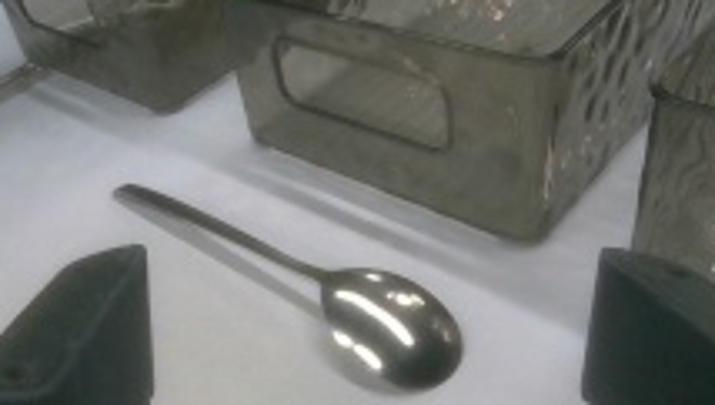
The spot at (11, 262) lies at a distance from the polished steel spoon at pixel (332, 286) of about 145 millimeters.
Checking the polished steel spoon at pixel (332, 286) against the spot at (586, 205), the farther from the camera turns out to be the spot at (586, 205).
Measured from the camera, the closer of the spot at (11, 262) and the spot at (155, 71) is the spot at (11, 262).
The distance from the camera to the spot at (262, 172) comes out to 327 millimeters.
When the spot at (676, 276) and the spot at (152, 172) are compared by distance to the camera, the closer is the spot at (676, 276).
